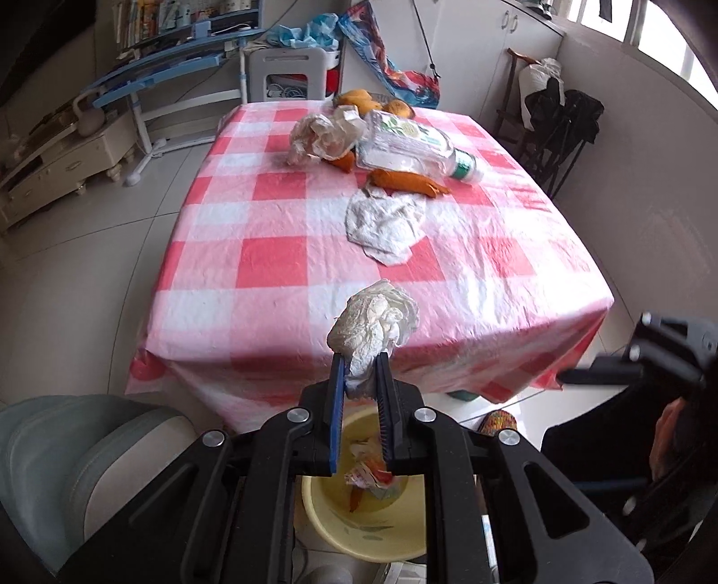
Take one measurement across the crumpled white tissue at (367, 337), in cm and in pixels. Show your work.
Real size ~ 3.0 cm
Edges: (337, 318), (391, 353)
Apparent size = sqrt((391 - 337)**2 + (353 - 318)**2) = 64 px
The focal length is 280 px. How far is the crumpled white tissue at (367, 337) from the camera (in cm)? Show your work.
Distance = focal length * real size / apparent size = 280 * 3.0 / 64 = 13.1 cm
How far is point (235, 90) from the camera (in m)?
0.936
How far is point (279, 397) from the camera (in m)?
0.268
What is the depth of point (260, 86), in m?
0.935
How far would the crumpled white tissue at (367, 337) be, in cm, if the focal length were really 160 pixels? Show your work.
Distance = focal length * real size / apparent size = 160 * 3.0 / 64 = 7.5 cm
